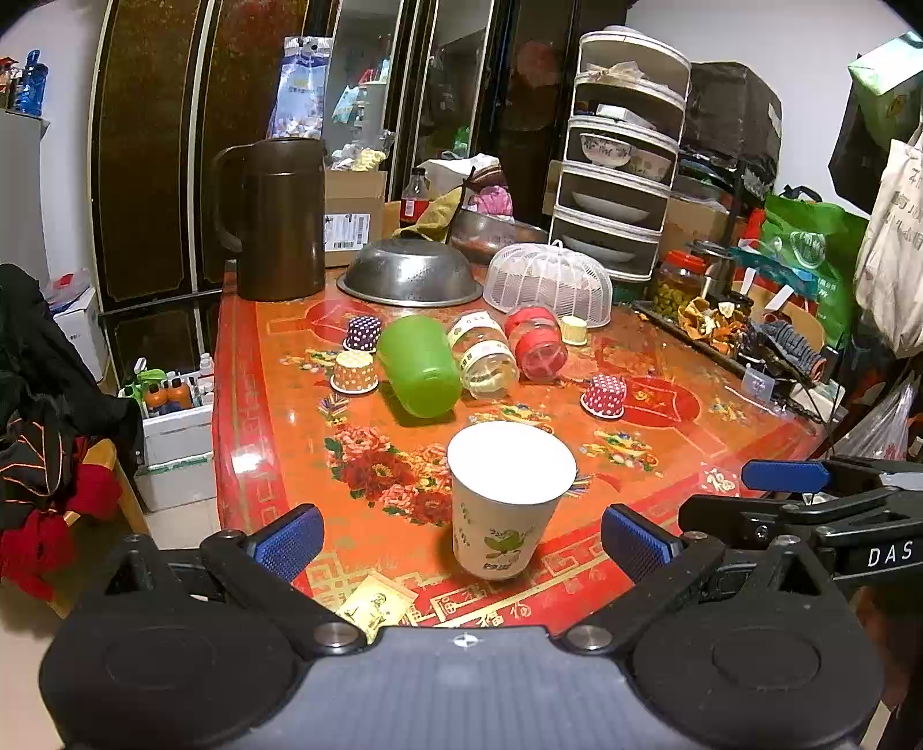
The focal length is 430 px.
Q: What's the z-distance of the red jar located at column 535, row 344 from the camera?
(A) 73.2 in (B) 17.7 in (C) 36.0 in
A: (B) 17.7 in
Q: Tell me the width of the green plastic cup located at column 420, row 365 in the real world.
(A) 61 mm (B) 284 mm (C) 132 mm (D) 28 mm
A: (A) 61 mm
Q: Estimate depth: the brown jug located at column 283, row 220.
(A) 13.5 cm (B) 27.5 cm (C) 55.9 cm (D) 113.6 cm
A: (C) 55.9 cm
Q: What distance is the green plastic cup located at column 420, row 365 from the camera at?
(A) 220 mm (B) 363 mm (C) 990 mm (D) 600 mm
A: (B) 363 mm
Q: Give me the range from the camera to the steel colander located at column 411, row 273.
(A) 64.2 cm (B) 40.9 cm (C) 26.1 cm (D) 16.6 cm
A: (A) 64.2 cm
